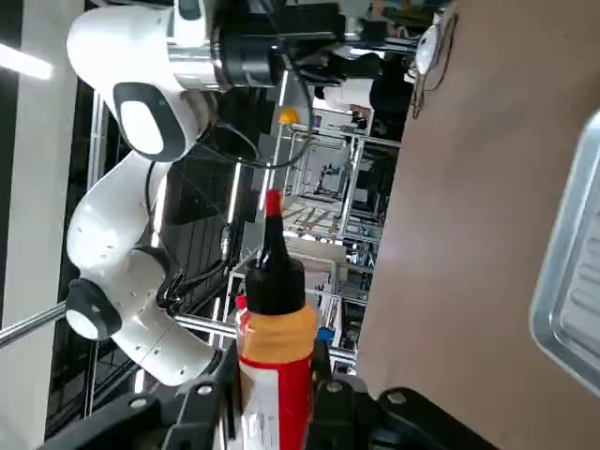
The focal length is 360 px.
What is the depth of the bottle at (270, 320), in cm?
12.5
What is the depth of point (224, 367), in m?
0.127
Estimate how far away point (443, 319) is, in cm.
54.7
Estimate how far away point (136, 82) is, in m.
0.379
